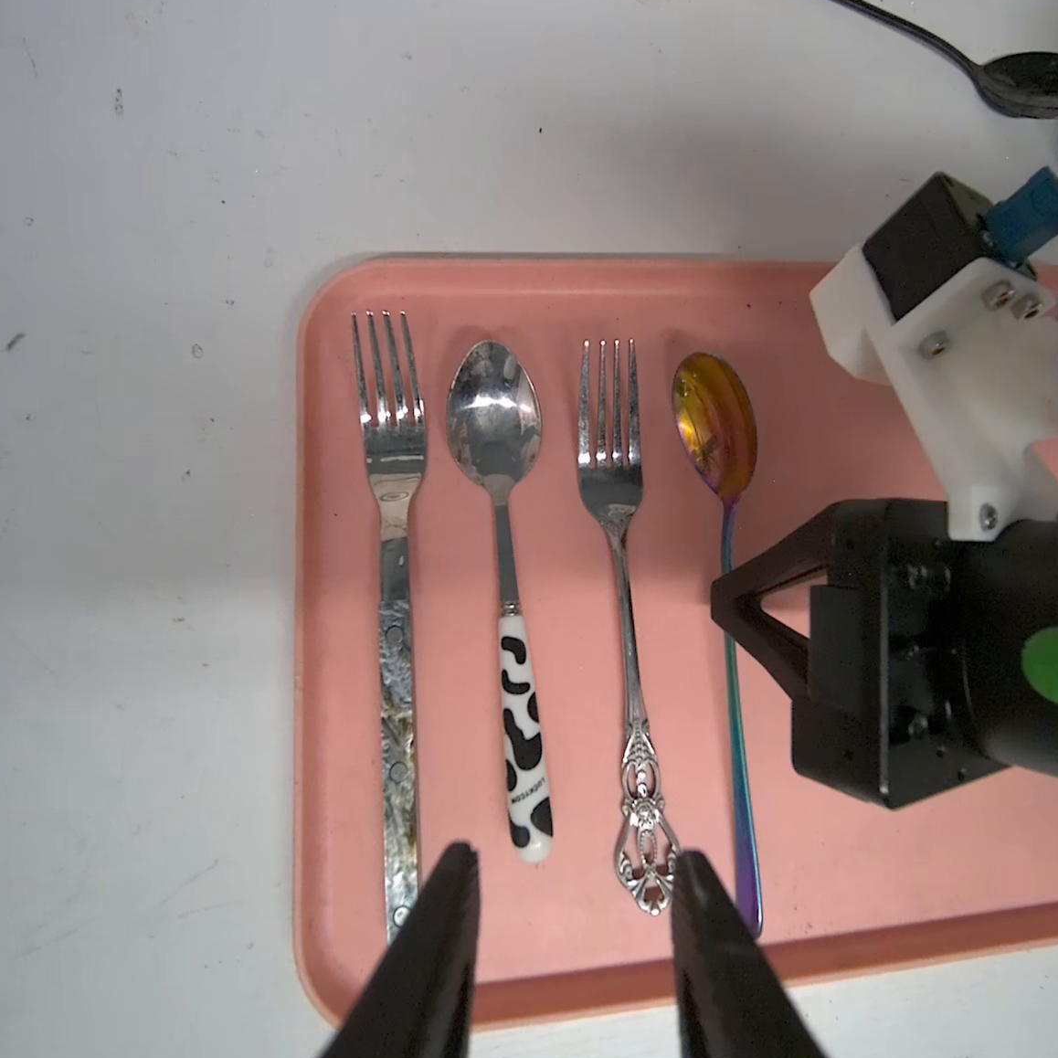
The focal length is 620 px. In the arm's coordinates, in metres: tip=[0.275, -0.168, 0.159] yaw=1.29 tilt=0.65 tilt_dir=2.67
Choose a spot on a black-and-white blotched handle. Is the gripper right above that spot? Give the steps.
Black-and-white blotched handle: pixel (523, 738)
Where the gripper would land: (530, 735)
Offset right in the image ≈ -0.003 m
Offset up in the image ≈ -0.001 m
Image right, in the arm's axes = (cos(yaw), sin(yaw)) = (cos(1.29), sin(1.29)) = (0.277, 0.961)
Image up, in the arm's axes = (-sin(yaw), cos(yaw)) = (-0.961, 0.277)
Move = offset right × image right + offset up × image up = -0.003 × (0.277, 0.961) + (-0.001) × (-0.961, 0.277) = (0.000, -0.003) m
Goal = tip + move = (0.275, -0.168) + (0.000, -0.003) = (0.275, -0.171) m
Distance to move = √(0.000² + (-0.003)²) = 0.003 m
Lined up (within 0.02 m)? 0.003 < 0.02, so yes
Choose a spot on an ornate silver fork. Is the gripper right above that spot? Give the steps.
Ornate silver fork: pixel (612, 474)
Where the gripper would land: (530, 735)
Offset right in the image ≈ 0.033 m
Offset up in the image ≈ 0.096 m
Image right, in the arm's axes = (cos(yaw), sin(yaw)) = (cos(1.29), sin(1.29)) = (0.277, 0.961)
Image up, in the arm's axes = (-sin(yaw), cos(yaw)) = (-0.961, 0.277)
Move = offset right × image right + offset up × image up = 0.033 × (0.277, 0.961) + 0.096 × (-0.961, 0.277) = (-0.083, 0.058) m
Goal = tip + move = (0.275, -0.168) + (-0.083, 0.058) = (0.192, -0.110) m
Distance to move = √((-0.083)² + 0.058²) = 0.101 m
Lined up (within 0.02 m)? 0.101 ≥ 0.02, so no
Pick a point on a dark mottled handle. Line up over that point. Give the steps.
Dark mottled handle: pixel (397, 702)
Where the gripper would land: (530, 735)
Offset right in the image ≈ -0.048 m
Offset up in the image ≈ 0.012 m
Image right, in the arm's axes = (cos(yaw), sin(yaw)) = (cos(1.29), sin(1.29)) = (0.277, 0.961)
Image up, in the arm's axes = (-sin(yaw), cos(yaw)) = (-0.961, 0.277)
Move = offset right × image right + offset up × image up = -0.048 × (0.277, 0.961) + 0.012 × (-0.961, 0.277) = (-0.025, -0.043) m
Goal = tip + move = (0.275, -0.168) + (-0.025, -0.043) = (0.250, -0.211) m
Distance to move = √((-0.025)² + (-0.043)²) = 0.050 m
Lined up already (within 0.02 m)? 0.050 ≥ 0.02, so no
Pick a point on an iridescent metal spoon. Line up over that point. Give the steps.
Iridescent metal spoon: pixel (713, 428)
Where the gripper would land: (530, 735)
Offset right in the image ≈ 0.071 m
Offset up in the image ≈ 0.110 m
Image right, in the arm's axes = (cos(yaw), sin(yaw)) = (cos(1.29), sin(1.29)) = (0.277, 0.961)
Image up, in the arm's axes = (-sin(yaw), cos(yaw)) = (-0.961, 0.277)
Move = offset right × image right + offset up × image up = 0.071 × (0.277, 0.961) + 0.110 × (-0.961, 0.277) = (-0.086, 0.099) m
Goal = tip + move = (0.275, -0.168) + (-0.086, 0.099) = (0.189, -0.069) m
Distance to move = √((-0.086)² + 0.099²) = 0.131 m
Lined up already (within 0.02 m)? 0.131 ≥ 0.02, so no
